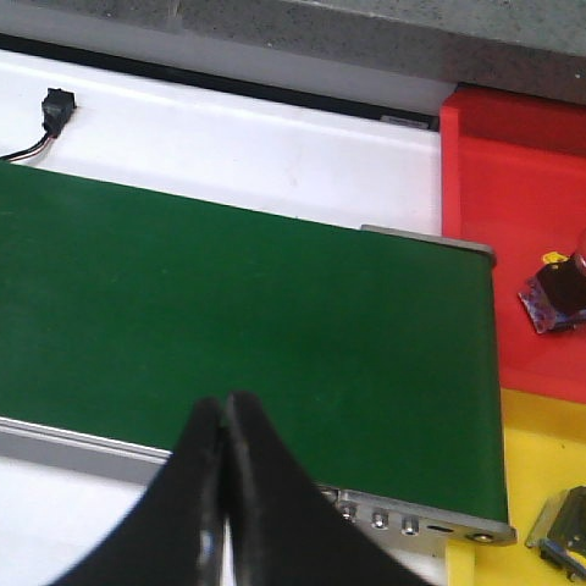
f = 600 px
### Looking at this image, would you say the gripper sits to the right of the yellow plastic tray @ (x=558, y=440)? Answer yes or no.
No.

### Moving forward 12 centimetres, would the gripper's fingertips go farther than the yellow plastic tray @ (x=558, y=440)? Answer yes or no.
No.

